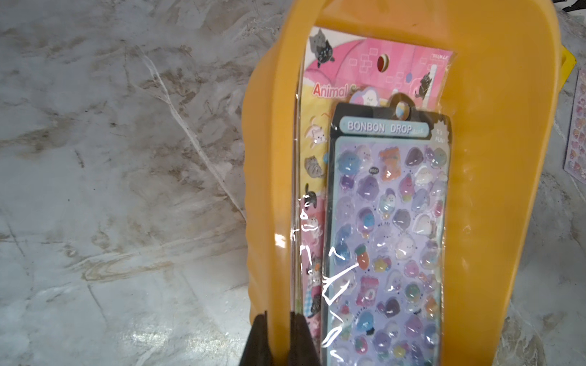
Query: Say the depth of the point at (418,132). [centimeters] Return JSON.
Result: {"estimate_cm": 15.0}
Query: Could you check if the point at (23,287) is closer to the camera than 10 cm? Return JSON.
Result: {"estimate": false}
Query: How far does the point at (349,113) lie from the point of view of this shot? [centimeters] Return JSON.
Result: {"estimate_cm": 13.3}
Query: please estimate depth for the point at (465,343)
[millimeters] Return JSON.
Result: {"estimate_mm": 163}
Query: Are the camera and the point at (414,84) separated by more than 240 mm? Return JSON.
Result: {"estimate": false}
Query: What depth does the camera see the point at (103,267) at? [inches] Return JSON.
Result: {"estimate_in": 8.2}
